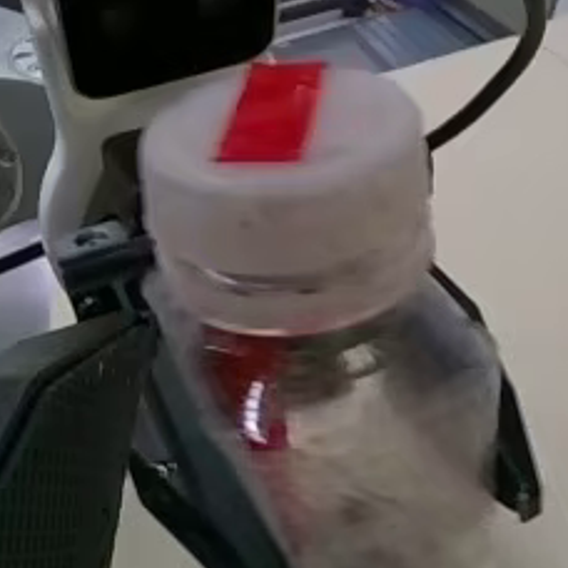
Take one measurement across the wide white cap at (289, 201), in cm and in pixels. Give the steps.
True size ≈ 3.7 cm
Endpoints: (145, 213), (426, 191)
Apparent size = √((426 − 145)² + (213 − 191)²) = 282 px
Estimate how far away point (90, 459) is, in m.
0.083
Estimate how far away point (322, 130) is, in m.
0.127
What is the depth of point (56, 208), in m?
0.204
